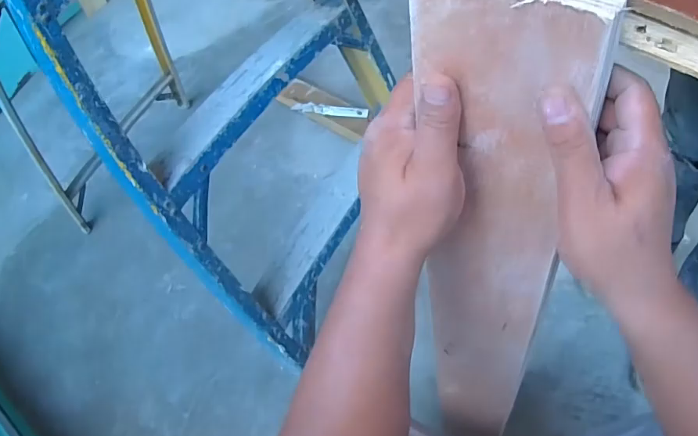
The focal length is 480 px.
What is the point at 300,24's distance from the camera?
29.77 inches

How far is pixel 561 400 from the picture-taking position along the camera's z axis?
855mm

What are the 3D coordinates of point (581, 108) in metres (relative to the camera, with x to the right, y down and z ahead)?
(0.108, -0.054, 0.205)

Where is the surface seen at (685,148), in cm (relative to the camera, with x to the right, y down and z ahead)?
(53.1, -12.2, 62.8)

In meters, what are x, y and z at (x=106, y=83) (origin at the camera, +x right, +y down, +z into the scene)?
(-1.026, -0.540, 1.733)

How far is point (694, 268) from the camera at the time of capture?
701 mm

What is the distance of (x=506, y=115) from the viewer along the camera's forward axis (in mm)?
244

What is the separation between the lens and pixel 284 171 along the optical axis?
1292 mm

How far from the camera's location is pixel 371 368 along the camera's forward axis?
315mm

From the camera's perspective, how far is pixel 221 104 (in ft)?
2.20

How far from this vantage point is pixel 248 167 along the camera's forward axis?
136.8 cm

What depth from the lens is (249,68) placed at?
2.316 ft
